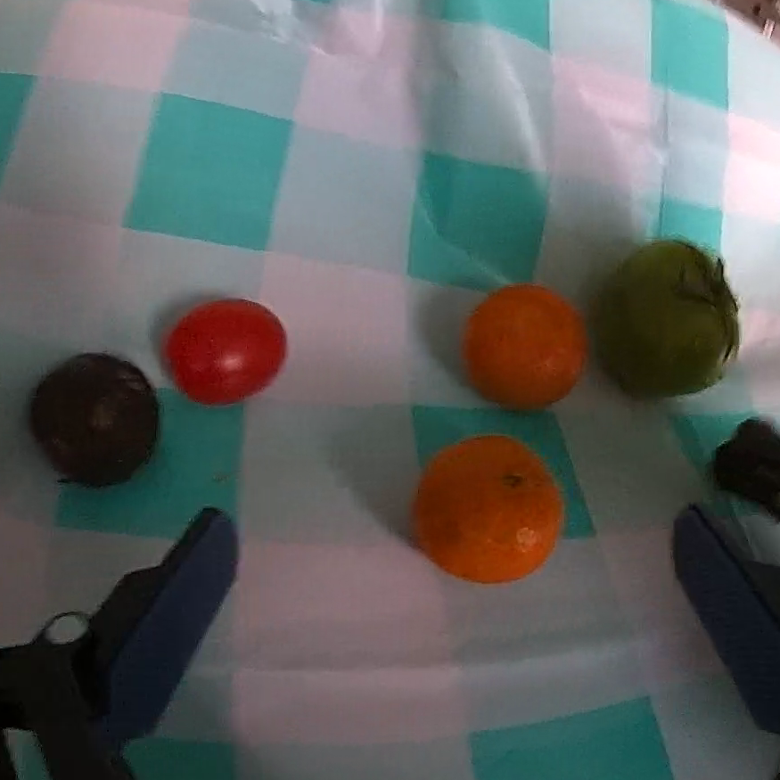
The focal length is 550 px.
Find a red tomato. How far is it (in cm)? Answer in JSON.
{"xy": [224, 351], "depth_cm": 15.2}
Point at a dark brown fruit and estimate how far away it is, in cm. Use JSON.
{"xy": [94, 415], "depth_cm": 12.2}
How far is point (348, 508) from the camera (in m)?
0.154
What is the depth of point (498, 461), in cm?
14.1
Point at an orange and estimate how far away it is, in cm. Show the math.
Pixel: (486, 500)
Edge pixels: (413, 509), (562, 509)
Apparent span = 562 − 413 = 149 px
Real span ≈ 3.9 cm
Depth = focal length × real span / apparent span = 550 × 3.9 / 149 = 14.4 cm
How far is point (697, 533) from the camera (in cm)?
9.5
